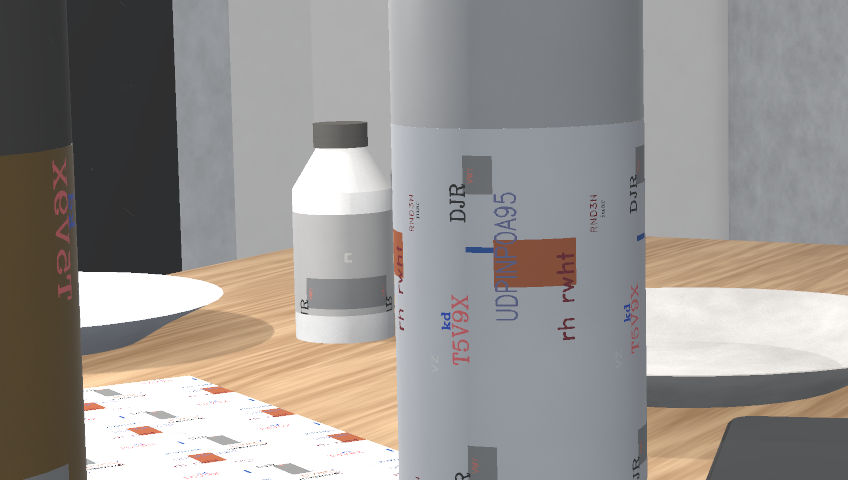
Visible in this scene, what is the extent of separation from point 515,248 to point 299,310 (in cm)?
55.3

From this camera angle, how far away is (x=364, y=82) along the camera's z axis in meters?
4.544

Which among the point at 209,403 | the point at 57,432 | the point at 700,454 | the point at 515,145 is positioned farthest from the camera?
the point at 209,403

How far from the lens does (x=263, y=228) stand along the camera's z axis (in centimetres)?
448.6

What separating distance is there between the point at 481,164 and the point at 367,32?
3.977m

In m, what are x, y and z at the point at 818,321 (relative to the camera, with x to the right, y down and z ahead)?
(0.205, 0.042, 1.070)

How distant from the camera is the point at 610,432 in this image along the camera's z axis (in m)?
0.601

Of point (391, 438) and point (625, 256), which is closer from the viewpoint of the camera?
point (625, 256)

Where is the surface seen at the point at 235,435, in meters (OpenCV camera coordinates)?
(-0.081, 0.084, 0.889)

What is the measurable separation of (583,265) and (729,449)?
9.47 inches

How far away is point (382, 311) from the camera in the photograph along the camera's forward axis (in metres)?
1.124

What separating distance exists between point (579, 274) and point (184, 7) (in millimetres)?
3131

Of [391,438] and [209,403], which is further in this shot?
[209,403]

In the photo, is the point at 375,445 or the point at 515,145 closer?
the point at 515,145

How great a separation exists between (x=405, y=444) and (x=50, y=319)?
0.172 metres

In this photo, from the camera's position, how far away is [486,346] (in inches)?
23.25

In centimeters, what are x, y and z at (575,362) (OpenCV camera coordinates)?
(4.4, 3.5, 59.2)

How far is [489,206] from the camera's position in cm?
58.5

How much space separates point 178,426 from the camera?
0.910 m

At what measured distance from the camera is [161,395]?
3.221 ft

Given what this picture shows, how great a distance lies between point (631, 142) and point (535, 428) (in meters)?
0.088

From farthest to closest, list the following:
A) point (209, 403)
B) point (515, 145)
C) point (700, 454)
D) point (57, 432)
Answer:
1. point (209, 403)
2. point (700, 454)
3. point (515, 145)
4. point (57, 432)

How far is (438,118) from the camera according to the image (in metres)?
0.590
